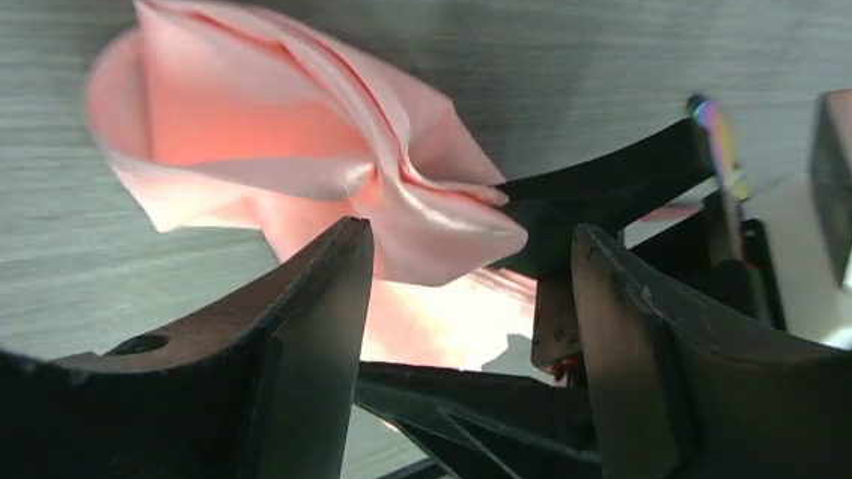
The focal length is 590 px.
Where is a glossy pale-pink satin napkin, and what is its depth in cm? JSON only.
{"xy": [235, 118], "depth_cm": 17.4}
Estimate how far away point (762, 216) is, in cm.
18.8
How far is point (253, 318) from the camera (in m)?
0.08
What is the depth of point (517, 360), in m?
0.39
